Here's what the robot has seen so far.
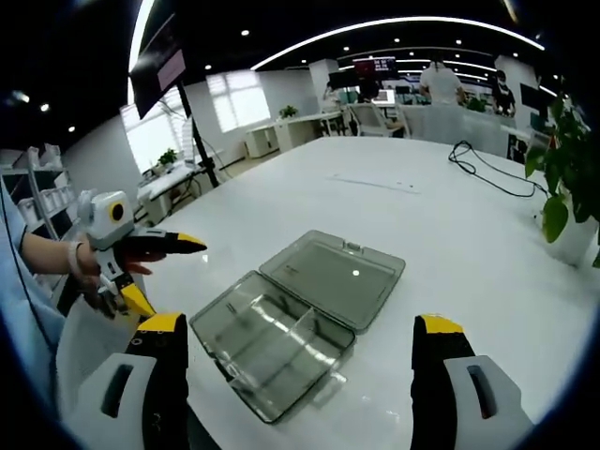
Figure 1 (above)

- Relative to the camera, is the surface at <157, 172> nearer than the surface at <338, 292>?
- No
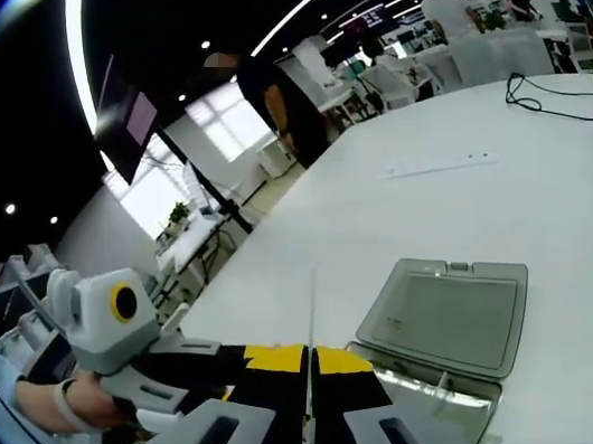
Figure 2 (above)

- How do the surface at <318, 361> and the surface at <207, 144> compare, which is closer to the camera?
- The surface at <318, 361>
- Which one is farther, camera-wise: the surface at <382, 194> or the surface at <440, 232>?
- The surface at <382, 194>
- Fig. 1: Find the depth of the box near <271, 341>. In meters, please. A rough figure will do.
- 0.21 meters
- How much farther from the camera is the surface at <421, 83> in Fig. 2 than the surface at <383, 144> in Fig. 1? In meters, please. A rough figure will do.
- 0.77 meters
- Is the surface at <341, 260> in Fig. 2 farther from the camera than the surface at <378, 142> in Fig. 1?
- No
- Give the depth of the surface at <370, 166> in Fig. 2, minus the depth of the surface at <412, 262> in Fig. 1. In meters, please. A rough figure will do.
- 0.36 meters
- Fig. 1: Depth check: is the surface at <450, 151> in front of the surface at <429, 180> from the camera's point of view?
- No
